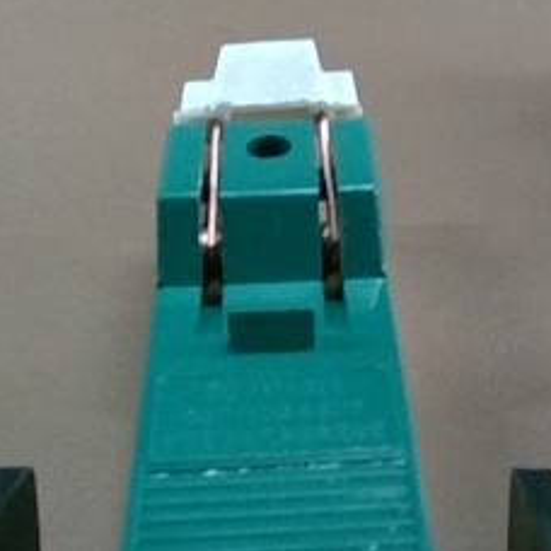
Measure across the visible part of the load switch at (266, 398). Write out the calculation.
Actual size ≈ 4.2 cm
Edges: (143, 398), (407, 398)
Size in the image = 407 − 143 = 264 px
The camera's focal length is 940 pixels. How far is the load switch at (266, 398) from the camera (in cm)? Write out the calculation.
Distance from the camera = focal length × actual size / size in the image = 940 × 4.2 / 264 = 15.0 cm
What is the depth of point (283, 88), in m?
0.20
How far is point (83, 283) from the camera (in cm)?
22.3
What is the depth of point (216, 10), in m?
0.36
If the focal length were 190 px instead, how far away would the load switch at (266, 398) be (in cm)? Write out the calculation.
Distance from the camera = focal length × actual size / size in the image = 190 × 4.2 / 264 = 3.0 cm
